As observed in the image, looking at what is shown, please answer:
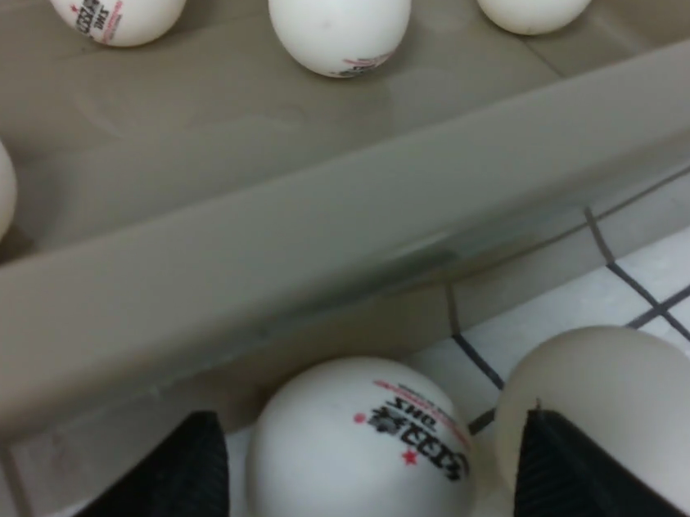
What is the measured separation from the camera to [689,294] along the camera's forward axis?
0.186 meters

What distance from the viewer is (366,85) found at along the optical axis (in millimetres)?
226

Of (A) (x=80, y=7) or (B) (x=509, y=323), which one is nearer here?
(B) (x=509, y=323)

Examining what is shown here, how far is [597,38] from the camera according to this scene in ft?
0.829

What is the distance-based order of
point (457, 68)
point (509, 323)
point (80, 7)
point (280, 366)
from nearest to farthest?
point (280, 366)
point (509, 323)
point (80, 7)
point (457, 68)

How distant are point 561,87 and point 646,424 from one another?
0.066 m

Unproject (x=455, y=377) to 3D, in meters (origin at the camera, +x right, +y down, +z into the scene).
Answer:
(0.024, 0.026, 0.163)

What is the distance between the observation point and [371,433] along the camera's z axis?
110 mm

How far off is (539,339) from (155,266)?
12.7 centimetres

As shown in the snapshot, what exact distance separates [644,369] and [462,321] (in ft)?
0.138

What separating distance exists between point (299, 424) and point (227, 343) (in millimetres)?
53

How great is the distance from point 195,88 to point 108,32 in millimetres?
28

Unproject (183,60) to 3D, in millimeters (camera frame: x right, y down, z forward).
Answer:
(-48, -59, 224)

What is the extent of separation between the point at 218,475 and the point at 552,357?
6.3 centimetres

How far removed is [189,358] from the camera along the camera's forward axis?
0.198 ft

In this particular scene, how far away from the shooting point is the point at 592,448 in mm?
99

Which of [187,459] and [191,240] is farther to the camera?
[187,459]

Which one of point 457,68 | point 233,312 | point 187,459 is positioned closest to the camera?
point 233,312

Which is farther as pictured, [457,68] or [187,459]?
[457,68]

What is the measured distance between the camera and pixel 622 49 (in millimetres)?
251

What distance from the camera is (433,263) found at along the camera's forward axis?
0.234 ft

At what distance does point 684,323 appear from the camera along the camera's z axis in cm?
18.0

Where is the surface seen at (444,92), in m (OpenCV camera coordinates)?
(0.031, -0.051, 0.227)
